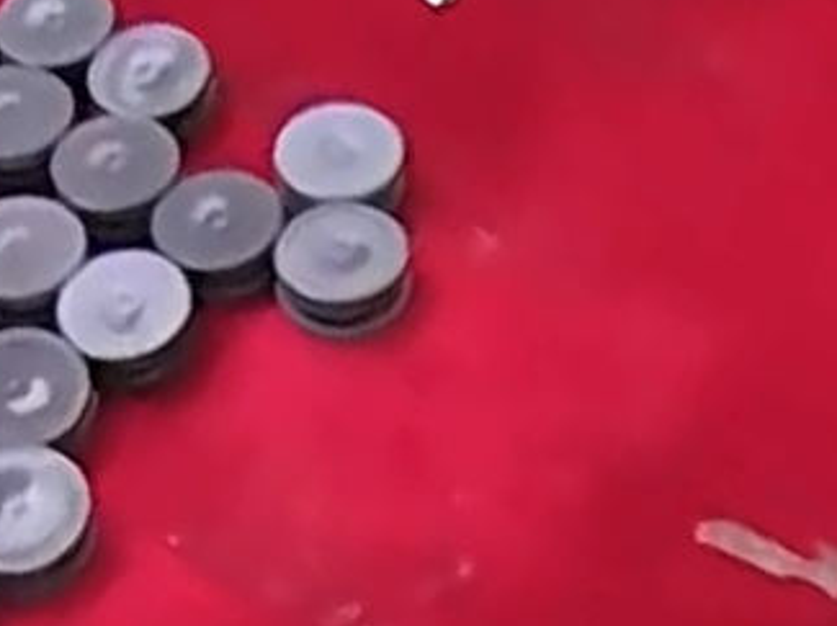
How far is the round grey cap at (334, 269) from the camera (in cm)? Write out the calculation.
Edge pixels: (272, 269), (411, 270)
True span ≈ 3.6 cm
Apparent span = sqrt((411 - 272)^2 + (270 - 269)^2) = 139 px
Focal length ≈ 1970 px
Distance from the camera = focal length * true span / apparent span = 1970 * 3.6 / 139 = 51.0 cm
